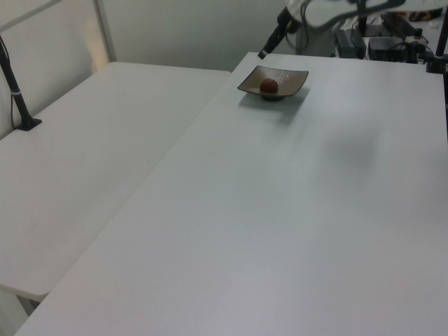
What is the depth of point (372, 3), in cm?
101.3
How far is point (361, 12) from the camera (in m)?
1.033
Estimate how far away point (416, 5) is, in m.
0.994
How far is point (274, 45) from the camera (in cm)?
128.1
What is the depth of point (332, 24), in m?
1.083
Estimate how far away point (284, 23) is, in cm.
126.0
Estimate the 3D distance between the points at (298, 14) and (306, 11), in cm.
11.9
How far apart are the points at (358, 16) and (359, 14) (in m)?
0.006
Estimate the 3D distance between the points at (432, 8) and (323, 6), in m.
0.252
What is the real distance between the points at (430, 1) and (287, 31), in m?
0.410
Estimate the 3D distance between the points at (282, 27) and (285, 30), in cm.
1.2
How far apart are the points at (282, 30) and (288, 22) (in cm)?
3.0
